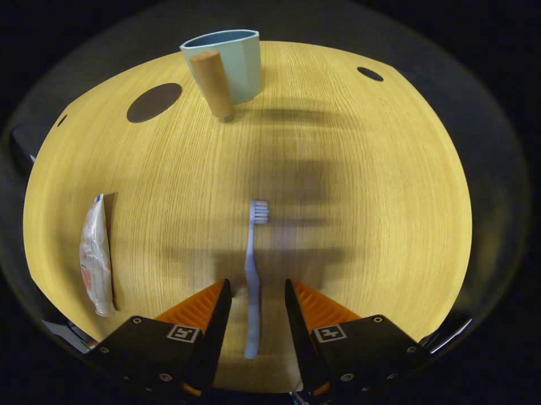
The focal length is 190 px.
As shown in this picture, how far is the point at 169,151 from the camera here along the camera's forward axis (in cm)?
15.8

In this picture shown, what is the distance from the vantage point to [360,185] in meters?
0.154

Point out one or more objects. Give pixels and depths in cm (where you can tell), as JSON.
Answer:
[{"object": "light blue cup", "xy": [234, 58]}, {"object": "toothpaste tube", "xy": [96, 261]}, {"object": "dark round coaster", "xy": [154, 102], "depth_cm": 17.9}, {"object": "pale toothbrush", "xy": [251, 269], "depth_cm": 13.1}, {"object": "wooden desktop", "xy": [356, 214], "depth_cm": 14.7}]

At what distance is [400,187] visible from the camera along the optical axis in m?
0.156

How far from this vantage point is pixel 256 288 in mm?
127

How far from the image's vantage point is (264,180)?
0.152 metres

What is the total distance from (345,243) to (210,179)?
133 millimetres

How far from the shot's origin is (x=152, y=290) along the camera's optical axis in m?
0.124

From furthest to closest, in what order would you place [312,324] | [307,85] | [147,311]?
[307,85], [147,311], [312,324]

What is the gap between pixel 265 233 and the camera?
0.141m

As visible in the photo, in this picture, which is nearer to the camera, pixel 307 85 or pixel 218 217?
pixel 218 217

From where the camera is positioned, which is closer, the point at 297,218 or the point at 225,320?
the point at 225,320

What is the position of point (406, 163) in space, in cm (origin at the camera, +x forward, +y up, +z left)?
(16.4, 5.3, -16.0)

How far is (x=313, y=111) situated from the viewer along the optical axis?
0.571 feet

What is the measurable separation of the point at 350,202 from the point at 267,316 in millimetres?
133

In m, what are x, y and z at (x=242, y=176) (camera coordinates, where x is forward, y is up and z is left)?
(0.152, 0.026, 0.024)

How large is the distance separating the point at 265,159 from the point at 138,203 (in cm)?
13.3

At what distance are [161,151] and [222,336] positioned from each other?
19.5 centimetres
